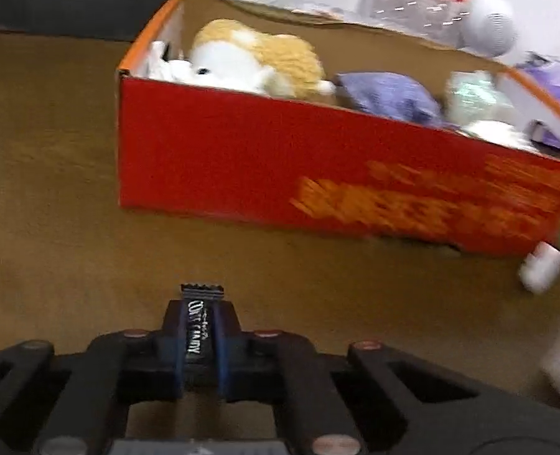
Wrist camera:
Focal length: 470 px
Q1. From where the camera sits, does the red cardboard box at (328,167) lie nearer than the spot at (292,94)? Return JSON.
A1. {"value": true}

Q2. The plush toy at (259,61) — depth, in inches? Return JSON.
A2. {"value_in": 12}

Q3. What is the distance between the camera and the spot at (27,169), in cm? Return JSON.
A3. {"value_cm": 23}

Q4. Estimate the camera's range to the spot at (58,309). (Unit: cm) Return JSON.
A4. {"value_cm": 17}

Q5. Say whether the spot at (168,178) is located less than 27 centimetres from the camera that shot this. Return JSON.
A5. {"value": true}

